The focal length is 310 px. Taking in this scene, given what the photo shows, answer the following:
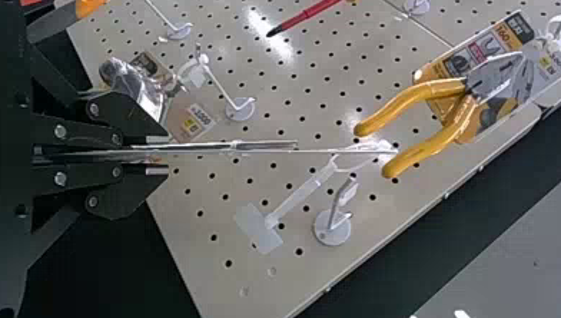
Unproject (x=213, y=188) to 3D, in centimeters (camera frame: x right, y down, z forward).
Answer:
(-6.9, 3.1, 32.8)

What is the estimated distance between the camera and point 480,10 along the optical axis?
0.408 meters

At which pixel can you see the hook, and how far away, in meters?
(332, 222), 0.262 meters

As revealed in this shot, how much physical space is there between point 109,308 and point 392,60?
0.405m

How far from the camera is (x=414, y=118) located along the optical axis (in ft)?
1.121

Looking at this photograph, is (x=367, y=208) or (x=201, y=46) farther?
(x=201, y=46)

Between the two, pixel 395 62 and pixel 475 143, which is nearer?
pixel 475 143

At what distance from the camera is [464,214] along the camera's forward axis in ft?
1.037

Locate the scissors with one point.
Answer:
[264,148]

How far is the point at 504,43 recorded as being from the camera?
10.51 inches

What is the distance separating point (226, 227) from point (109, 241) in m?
0.124

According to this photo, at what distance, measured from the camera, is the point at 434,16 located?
41.3 centimetres

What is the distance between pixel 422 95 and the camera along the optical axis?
0.237 meters

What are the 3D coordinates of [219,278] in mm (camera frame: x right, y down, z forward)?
(-55, 108, 285)

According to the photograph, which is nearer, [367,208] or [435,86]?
[435,86]

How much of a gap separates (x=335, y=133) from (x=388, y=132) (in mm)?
58

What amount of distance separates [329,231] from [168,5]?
43.2 centimetres

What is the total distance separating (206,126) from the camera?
258 millimetres

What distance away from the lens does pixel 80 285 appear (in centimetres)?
30.2
